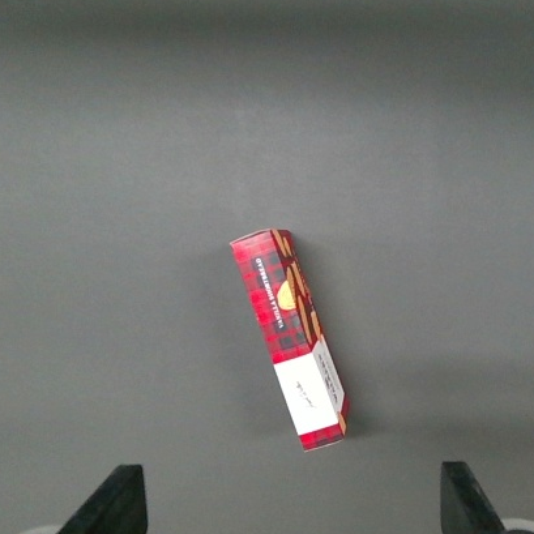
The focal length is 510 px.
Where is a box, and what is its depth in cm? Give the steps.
Position in the image: (290, 338)
Edges: (257, 231), (330, 444)
Size in the image = sqrt((330 - 257)^2 + (444 - 231)^2) = 225 px
True size ≈ 21.2 cm
Distance = focal length * true size / size in the image = 510 * 21.2 / 225 = 48.1 cm
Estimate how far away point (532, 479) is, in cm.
57.8
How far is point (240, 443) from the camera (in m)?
0.599
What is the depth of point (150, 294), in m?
0.585
